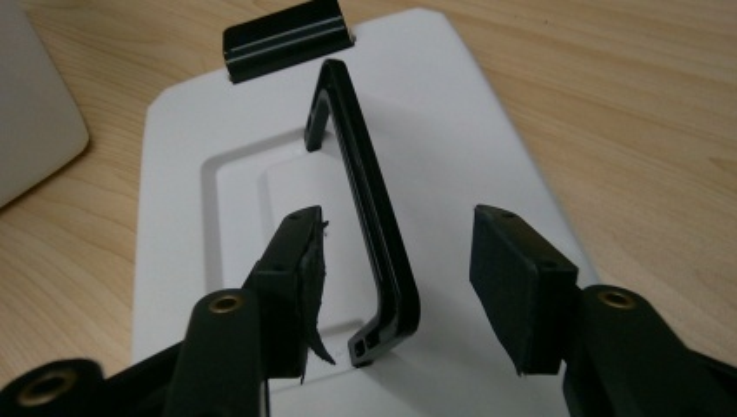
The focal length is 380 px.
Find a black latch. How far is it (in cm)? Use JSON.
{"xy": [287, 39], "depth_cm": 19.5}
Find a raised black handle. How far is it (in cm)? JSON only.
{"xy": [365, 198], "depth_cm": 11.3}
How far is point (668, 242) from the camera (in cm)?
15.0
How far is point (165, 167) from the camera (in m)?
0.185
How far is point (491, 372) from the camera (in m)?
0.125
